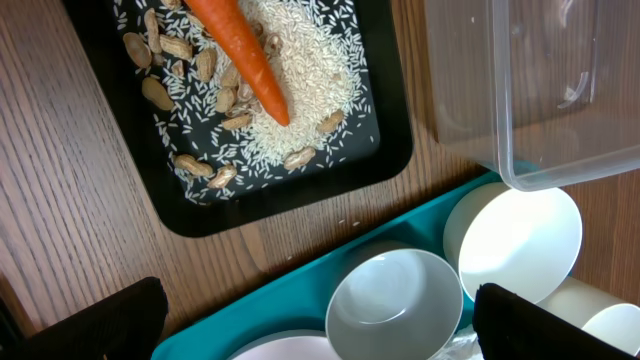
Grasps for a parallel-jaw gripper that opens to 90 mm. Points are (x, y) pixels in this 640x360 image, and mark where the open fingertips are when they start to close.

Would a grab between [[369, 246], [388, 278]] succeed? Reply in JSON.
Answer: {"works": false, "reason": "finger_hits_object"}

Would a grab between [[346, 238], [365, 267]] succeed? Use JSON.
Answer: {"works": true}

